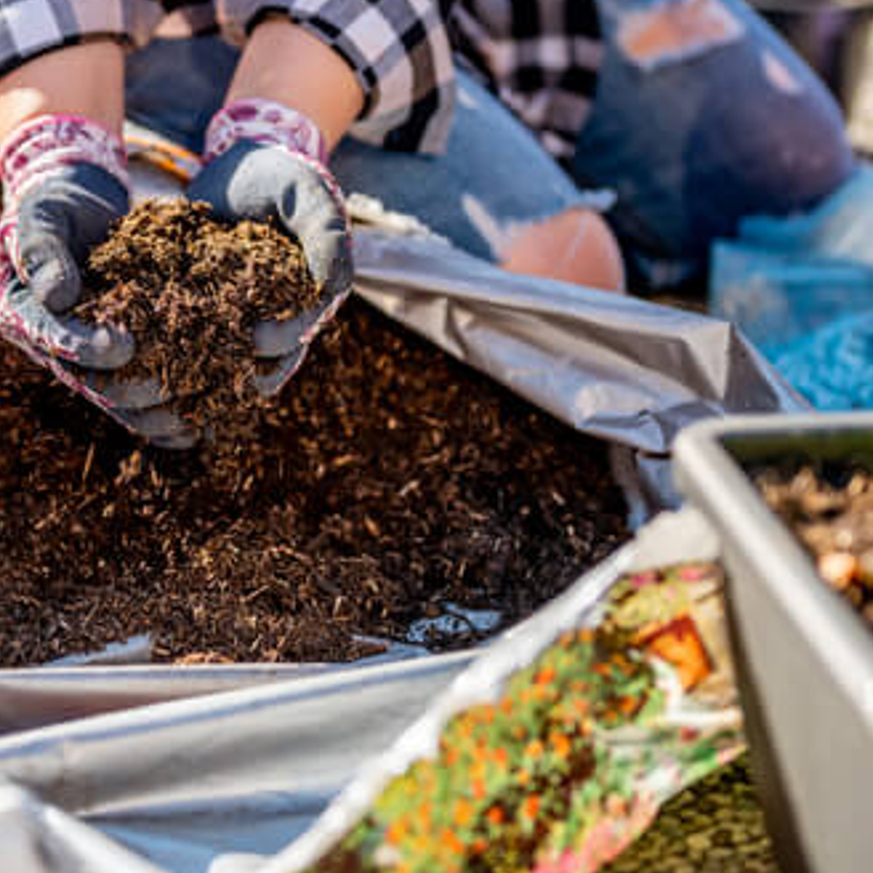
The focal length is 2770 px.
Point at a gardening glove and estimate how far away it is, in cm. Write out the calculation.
Location: (54, 267)
Edges: (33, 121), (129, 429)
Size in the image = √((129 - 33)² + (429 - 121)²) = 323 px
True size ≈ 15.8 cm
Depth = focal length · true size / size in the image = 2770 · 15.8 / 323 = 135.5 cm
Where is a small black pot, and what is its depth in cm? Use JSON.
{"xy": [810, 9], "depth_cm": 205.4}
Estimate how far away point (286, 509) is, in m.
1.41
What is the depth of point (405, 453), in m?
1.46
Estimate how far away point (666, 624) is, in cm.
114.6
